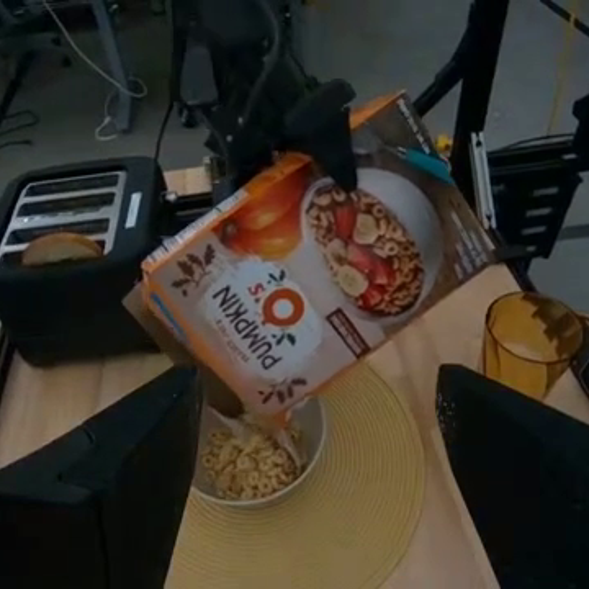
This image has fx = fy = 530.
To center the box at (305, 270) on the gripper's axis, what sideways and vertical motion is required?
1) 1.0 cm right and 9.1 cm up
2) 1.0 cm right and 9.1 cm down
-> 2
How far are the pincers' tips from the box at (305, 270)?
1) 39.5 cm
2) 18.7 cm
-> 1
